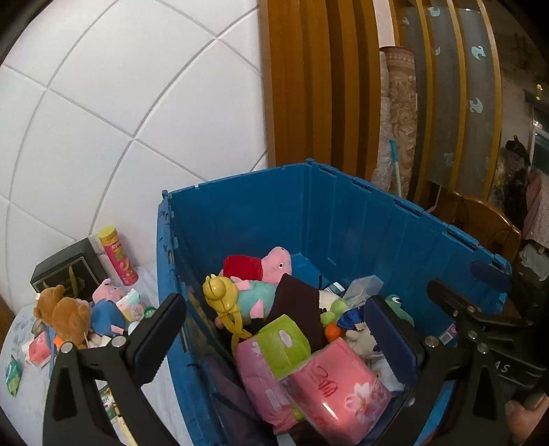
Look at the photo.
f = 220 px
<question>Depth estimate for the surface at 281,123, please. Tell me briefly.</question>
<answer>63.0 centimeters from the camera.</answer>
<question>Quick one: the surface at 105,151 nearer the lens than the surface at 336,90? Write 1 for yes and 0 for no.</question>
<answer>1</answer>
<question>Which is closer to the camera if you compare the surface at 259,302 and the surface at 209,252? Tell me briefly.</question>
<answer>Closer: the surface at 259,302</answer>
